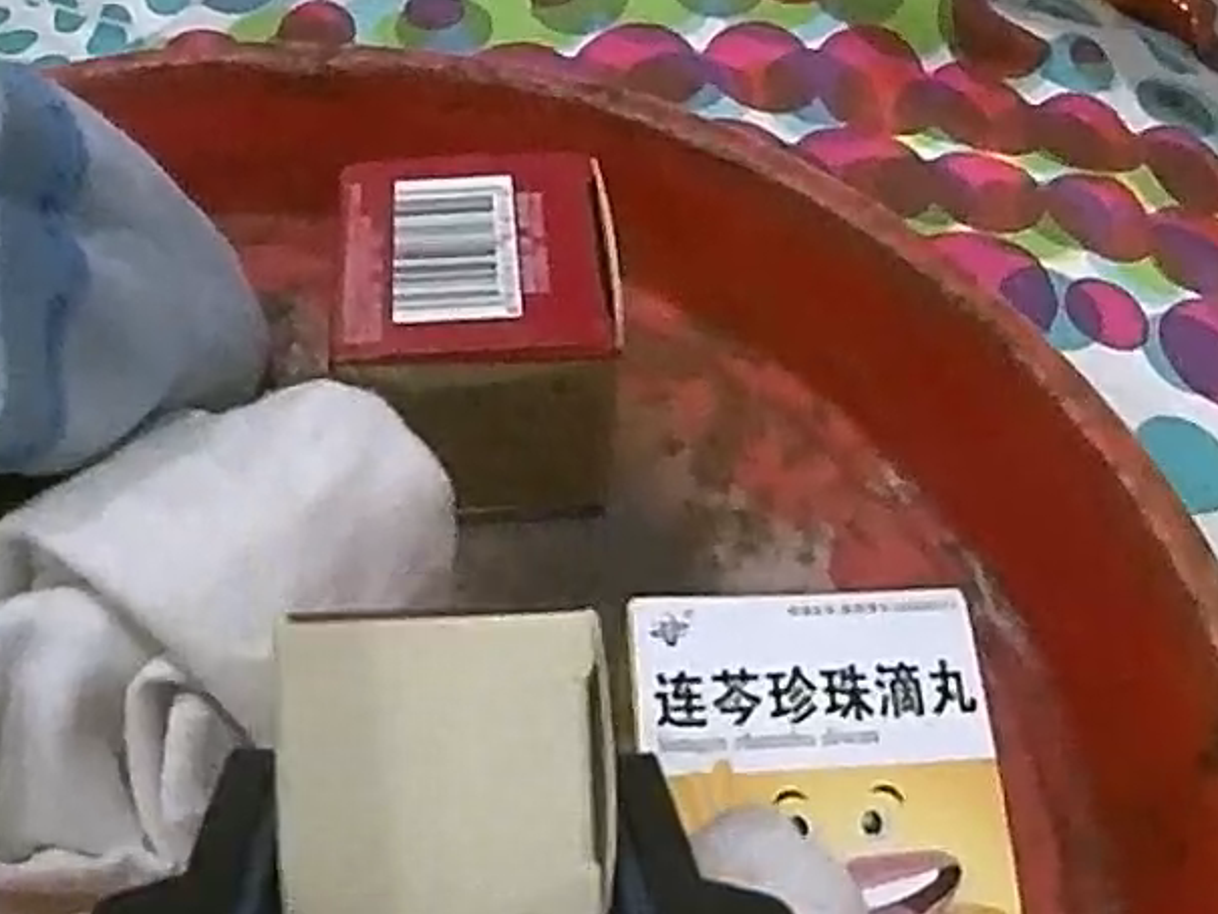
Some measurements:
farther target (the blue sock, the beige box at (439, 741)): the blue sock
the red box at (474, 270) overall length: 0.060 metres
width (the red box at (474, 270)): 0.043 metres
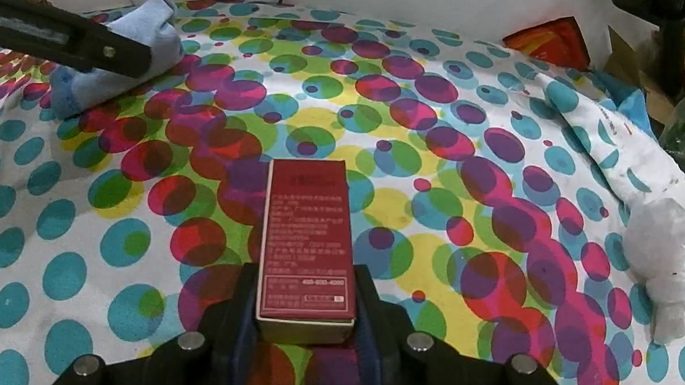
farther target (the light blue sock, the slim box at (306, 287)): the light blue sock
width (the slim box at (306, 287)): 0.028 metres
